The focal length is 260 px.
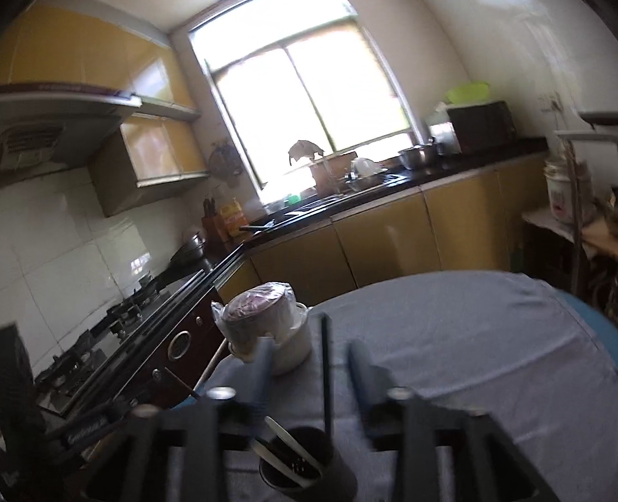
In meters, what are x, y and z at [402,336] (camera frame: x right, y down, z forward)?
(0.177, 0.158, 0.448)

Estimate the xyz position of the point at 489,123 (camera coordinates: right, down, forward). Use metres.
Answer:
(0.967, -0.721, 1.032)

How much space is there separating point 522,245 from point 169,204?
216.5 centimetres

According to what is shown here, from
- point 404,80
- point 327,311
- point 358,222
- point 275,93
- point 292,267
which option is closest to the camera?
point 327,311

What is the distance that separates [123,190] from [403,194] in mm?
1298

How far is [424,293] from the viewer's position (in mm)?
543

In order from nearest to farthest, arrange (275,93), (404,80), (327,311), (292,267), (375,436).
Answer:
(375,436) < (327,311) < (292,267) < (404,80) < (275,93)

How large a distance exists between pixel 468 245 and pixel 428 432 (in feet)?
4.160

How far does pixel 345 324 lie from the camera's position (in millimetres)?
566

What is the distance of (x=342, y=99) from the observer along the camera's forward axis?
1534 mm

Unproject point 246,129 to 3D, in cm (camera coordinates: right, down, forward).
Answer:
(-43.3, -86.5, 165.9)

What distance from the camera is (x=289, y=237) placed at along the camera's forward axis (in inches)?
46.61

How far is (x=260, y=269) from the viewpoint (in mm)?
1243

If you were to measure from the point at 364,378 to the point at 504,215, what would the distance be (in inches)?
52.67

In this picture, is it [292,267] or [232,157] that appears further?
[232,157]

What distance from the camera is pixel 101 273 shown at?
3.054 feet

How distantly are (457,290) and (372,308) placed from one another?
0.205 meters

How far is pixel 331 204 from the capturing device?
1.189 m

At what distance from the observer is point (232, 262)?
106.6 cm

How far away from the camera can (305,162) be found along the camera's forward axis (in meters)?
1.451

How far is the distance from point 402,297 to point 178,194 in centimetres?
171.0

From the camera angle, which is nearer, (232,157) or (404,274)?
(404,274)
